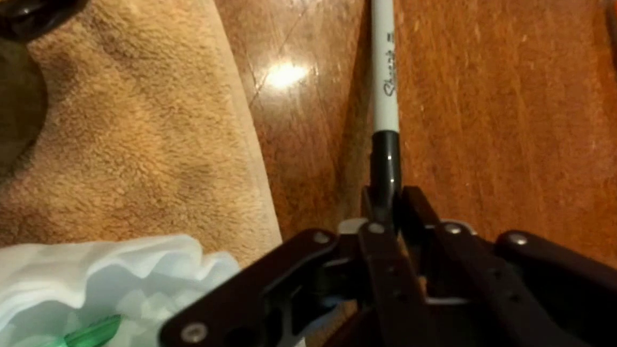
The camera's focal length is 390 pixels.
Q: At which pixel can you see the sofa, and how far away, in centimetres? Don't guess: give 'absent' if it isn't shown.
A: absent
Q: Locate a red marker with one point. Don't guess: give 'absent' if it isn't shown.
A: absent
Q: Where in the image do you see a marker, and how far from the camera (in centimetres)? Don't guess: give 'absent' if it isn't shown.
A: (x=385, y=73), 18.5 centimetres
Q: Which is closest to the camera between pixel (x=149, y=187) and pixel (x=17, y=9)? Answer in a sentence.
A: The nearer one is pixel (x=17, y=9).
